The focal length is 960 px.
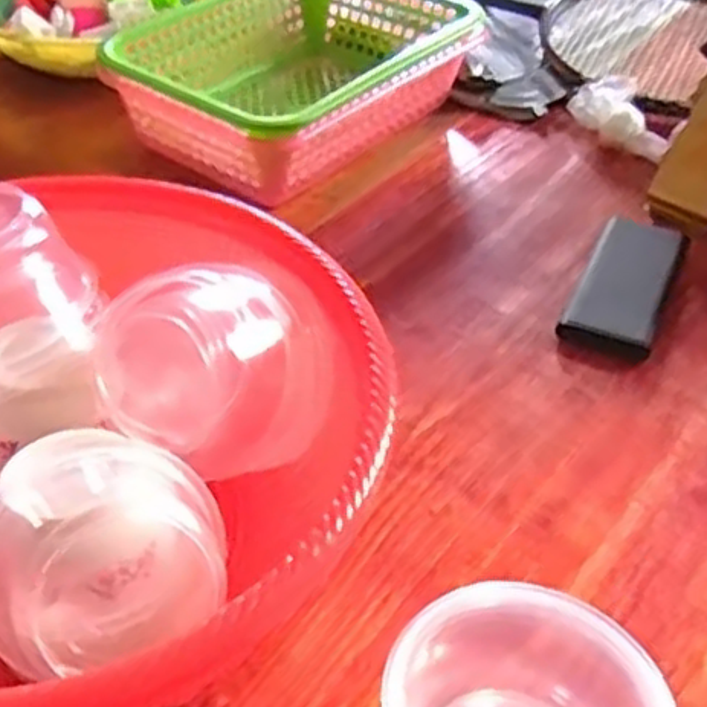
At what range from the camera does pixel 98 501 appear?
16.92 inches

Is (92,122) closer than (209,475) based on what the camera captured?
No

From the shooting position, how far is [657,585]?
52.5 cm

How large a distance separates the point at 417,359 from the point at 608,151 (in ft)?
1.103

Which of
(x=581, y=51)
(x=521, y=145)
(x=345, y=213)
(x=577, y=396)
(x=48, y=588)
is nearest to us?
(x=48, y=588)

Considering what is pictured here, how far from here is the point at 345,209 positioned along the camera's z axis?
2.609 feet

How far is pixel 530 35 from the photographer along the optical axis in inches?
39.61

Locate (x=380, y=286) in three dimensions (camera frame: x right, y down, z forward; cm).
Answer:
(2.0, -5.0, 71.7)

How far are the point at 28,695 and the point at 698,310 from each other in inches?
21.34

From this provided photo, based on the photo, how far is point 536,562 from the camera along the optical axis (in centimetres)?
53.2

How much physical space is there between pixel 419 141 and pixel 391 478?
407 mm

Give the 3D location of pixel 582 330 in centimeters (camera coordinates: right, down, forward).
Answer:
(15.7, -1.6, 67.1)

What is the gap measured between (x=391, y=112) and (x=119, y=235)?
35.2 cm

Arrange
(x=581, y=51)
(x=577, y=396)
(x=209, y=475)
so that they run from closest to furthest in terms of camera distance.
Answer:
(x=209, y=475) < (x=577, y=396) < (x=581, y=51)

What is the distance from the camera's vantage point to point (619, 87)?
0.882 meters

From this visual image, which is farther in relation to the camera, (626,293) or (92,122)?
(92,122)

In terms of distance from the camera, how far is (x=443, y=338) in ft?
2.209

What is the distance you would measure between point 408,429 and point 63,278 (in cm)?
23.0

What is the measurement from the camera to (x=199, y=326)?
511mm

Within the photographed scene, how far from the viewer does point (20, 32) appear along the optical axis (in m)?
0.887

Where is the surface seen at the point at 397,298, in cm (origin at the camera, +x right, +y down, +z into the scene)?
(3.2, -4.0, 70.4)

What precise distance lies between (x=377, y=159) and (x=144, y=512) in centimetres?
49.0

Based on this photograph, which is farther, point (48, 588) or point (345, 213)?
point (345, 213)
